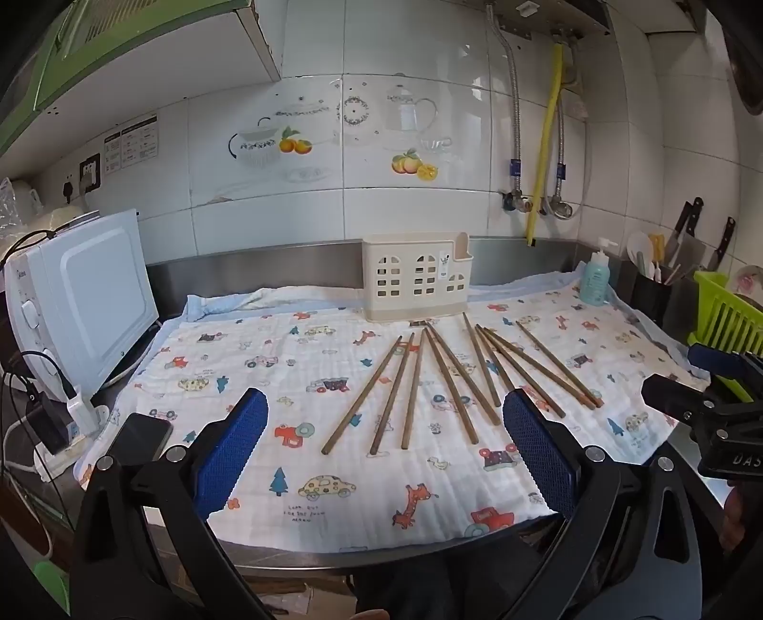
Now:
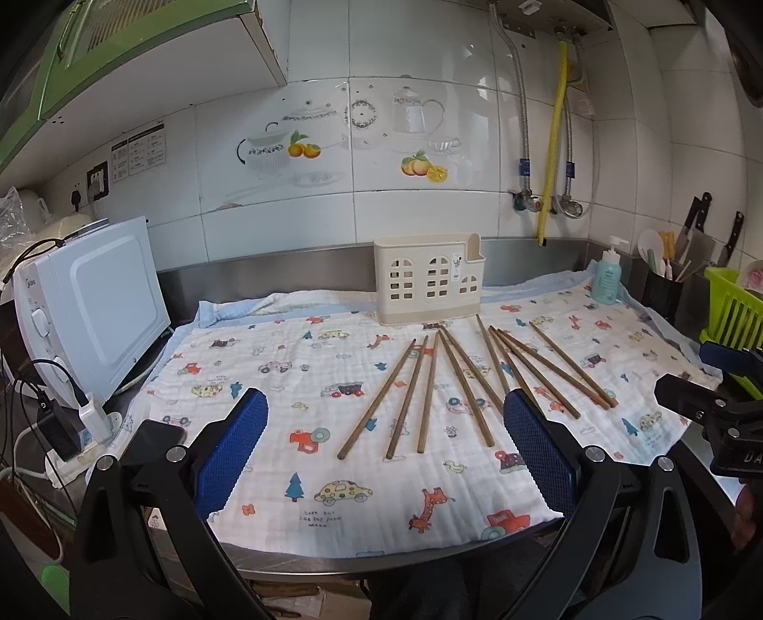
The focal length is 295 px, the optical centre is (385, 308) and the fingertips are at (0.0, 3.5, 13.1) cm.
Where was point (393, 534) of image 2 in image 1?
[376, 530]
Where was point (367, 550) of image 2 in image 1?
[350, 545]
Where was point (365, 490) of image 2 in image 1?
[349, 485]
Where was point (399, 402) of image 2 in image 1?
[384, 399]
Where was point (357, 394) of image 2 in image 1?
[342, 389]
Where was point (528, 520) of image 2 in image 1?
[512, 517]
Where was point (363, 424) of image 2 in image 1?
[348, 420]
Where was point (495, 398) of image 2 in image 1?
[480, 396]
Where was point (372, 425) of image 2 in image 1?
[357, 420]
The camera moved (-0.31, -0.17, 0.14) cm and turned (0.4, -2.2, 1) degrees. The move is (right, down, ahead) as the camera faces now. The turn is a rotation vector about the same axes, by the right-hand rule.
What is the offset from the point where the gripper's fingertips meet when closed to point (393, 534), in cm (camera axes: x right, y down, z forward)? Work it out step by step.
Match in image 1: (376, 530)
Lens distortion: too large to triangulate
Depth ~ 18.7 cm
Right of the camera ~ 0.7 cm
Down from the camera ~ 18.3 cm
From the fingertips = (right, down, depth) - fingertips = (0.7, 18.3, 18.7) - (0.0, 3.5, 13.1) = (0.7, 14.8, 5.6) cm
Would closing now pinch that exact spot? no
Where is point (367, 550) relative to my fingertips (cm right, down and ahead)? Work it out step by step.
Match in image 1: (350, 545)
Lens distortion: too large to triangulate
Depth ~ 17.4 cm
Right of the camera ~ -1.4 cm
Down from the camera ~ 19.1 cm
From the fingertips = (right, down, depth) - fingertips = (-1.4, 19.1, 17.4) - (0.0, 3.5, 13.1) = (-1.4, 15.6, 4.3) cm
Would closing now pinch that exact spot? no
